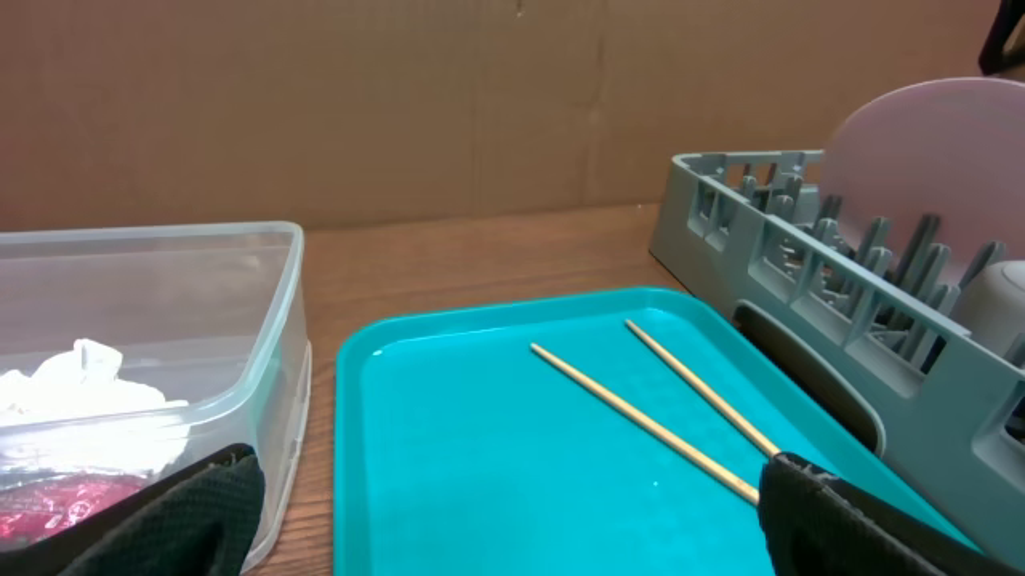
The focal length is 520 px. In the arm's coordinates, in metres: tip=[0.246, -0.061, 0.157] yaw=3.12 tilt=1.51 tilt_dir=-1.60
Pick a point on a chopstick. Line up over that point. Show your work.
Chopstick: pixel (731, 480)
Going straight down, the gripper lands: below the picture
Offset right in the picture ≈ 0.134 m
Offset up in the picture ≈ 0.140 m
Picture right, in the arm's axes = (cos(yaw), sin(yaw)) = (cos(3.12), sin(3.12)) = (-1.000, 0.022)
Picture up, in the arm's axes = (-sin(yaw), cos(yaw)) = (-0.022, -1.000)
Move = offset right · picture right + offset up · picture up = 0.134 · (-1.000, 0.022) + 0.140 · (-0.022, -1.000) = (-0.137, -0.137) m
Target = tip + move = (0.246, -0.061) + (-0.137, -0.137) = (0.109, -0.198) m
Length of the move = √((-0.137)² + (-0.137)²) = 0.194 m
Lined up to begin with (within 0.02 m)? 0.194 ≥ 0.02, so no
